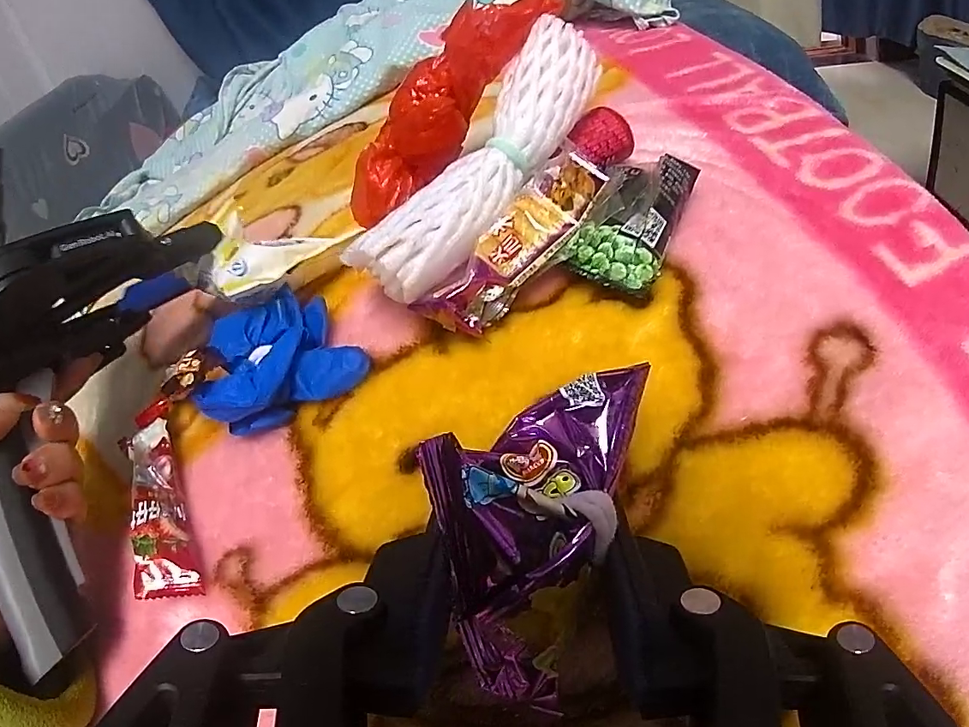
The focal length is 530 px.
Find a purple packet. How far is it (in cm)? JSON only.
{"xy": [524, 513], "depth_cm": 10.0}
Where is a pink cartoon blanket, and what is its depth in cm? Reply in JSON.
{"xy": [867, 432], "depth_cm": 12.4}
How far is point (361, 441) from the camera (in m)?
0.178
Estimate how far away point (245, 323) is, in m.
0.206
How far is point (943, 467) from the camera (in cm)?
10.9
